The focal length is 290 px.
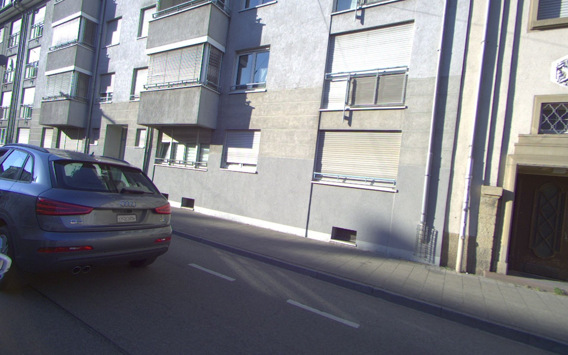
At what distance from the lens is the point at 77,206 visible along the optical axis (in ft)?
9.07

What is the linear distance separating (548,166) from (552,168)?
0.06 m

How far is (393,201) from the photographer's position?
7.24 m

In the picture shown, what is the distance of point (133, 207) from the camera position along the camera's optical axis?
10.4 ft

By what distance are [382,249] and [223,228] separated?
172 inches

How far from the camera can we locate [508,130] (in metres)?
6.30

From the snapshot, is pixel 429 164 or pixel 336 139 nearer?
pixel 429 164

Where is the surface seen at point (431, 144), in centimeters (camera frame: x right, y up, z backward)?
(339, 90, -676)

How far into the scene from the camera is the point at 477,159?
252 inches

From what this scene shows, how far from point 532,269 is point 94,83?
1914cm

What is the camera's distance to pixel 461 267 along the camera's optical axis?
20.5 feet

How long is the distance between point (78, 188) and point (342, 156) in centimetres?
635

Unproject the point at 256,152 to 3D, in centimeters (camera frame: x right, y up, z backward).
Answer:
(-93, 105, -960)

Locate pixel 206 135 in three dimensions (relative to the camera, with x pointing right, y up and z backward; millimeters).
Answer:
(-2950, 1783, -10935)

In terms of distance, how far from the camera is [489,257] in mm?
6160

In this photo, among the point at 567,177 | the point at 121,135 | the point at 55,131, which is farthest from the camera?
the point at 55,131

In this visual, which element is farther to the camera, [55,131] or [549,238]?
[55,131]

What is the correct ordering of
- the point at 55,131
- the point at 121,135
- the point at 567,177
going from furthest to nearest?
the point at 55,131 → the point at 121,135 → the point at 567,177

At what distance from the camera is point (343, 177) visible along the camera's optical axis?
7.89 m

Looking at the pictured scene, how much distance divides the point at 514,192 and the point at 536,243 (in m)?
1.35

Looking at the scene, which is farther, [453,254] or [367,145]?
[367,145]

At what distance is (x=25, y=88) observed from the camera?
20501 millimetres

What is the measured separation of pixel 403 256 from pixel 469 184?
2130mm
